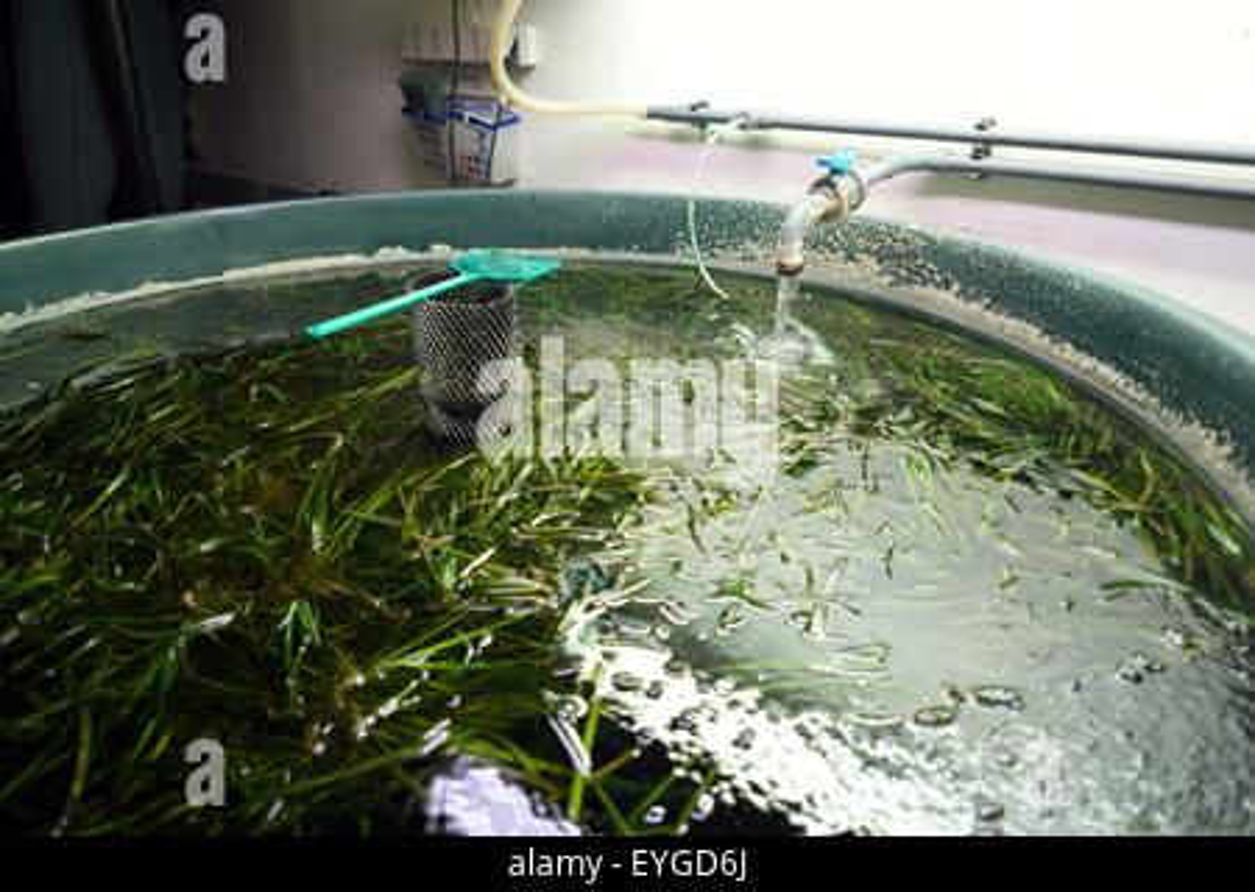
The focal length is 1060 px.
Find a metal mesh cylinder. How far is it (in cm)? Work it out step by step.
Pixel: (464, 358)
Edge pixels: (450, 274), (469, 441)
Size in the image = sqrt((469 - 450)**2 + (441 - 274)**2) = 168 px
Physical size ~ 18.8 cm
Depth = focal length * physical size / size in the image = 1060 * 18.8 / 168 = 118.6 cm
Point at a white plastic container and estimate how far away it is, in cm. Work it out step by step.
Pixel: (472, 140)
Edge pixels: (405, 115), (517, 154)
Size in the image = sqrt((517 - 405)**2 + (154 - 115)**2) = 119 px
Physical size ~ 25.9 cm
Depth = focal length * physical size / size in the image = 1060 * 25.9 / 119 = 230.7 cm
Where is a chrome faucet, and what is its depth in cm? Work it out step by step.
Pixel: (818, 210)
Edge pixels: (776, 274), (854, 154)
Size in the image = sqrt((854 - 776)**2 + (274 - 154)**2) = 143 px
Physical size ~ 18.5 cm
Depth = focal length * physical size / size in the image = 1060 * 18.5 / 143 = 137.1 cm
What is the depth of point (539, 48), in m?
2.27
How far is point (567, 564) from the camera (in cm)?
102.9
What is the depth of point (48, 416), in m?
1.23
